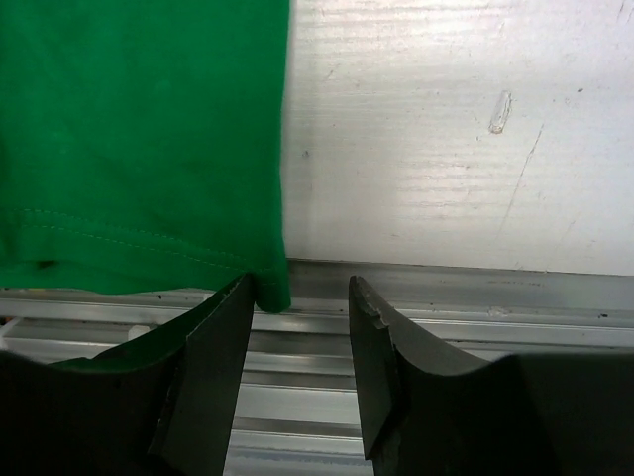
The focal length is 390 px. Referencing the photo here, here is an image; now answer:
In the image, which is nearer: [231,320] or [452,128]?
[231,320]

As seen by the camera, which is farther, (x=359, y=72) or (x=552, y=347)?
(x=552, y=347)

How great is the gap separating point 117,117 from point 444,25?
0.11m

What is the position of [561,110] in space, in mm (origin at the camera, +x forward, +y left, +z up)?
(128, -81, 44)

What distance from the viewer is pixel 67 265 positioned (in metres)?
0.15

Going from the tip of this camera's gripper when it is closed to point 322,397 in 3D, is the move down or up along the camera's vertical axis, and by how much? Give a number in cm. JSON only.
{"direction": "down", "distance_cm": 5.5}

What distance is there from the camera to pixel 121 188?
0.14 m

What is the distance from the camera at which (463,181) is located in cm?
13.9

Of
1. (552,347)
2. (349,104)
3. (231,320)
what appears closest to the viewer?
(231,320)

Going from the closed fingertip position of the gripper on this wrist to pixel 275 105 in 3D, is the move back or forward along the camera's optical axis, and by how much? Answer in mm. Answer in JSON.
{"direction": "back", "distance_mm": 22}

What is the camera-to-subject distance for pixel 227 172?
136mm

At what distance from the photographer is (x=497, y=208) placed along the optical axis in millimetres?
142

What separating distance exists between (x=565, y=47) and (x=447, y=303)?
3.85 inches

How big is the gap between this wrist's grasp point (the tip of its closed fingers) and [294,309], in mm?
20

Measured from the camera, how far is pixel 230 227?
146mm

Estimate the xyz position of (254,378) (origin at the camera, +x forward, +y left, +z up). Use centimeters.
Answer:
(18.1, 3.0, -6.3)

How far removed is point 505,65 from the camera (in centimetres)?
12.4

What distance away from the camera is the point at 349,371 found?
174mm

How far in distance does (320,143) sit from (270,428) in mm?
140

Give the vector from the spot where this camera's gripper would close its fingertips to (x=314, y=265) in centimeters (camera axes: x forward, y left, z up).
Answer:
(0.8, -0.5, 0.8)

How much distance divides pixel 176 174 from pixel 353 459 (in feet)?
0.52

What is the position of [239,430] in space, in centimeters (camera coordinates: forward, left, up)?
(19.2, 3.9, -9.3)

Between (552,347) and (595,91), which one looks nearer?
(595,91)

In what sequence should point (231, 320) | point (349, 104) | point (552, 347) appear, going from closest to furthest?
point (231, 320)
point (349, 104)
point (552, 347)

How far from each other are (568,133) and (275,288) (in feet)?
0.39

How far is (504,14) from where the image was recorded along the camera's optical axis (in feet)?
0.39

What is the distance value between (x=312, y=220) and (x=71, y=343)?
130mm
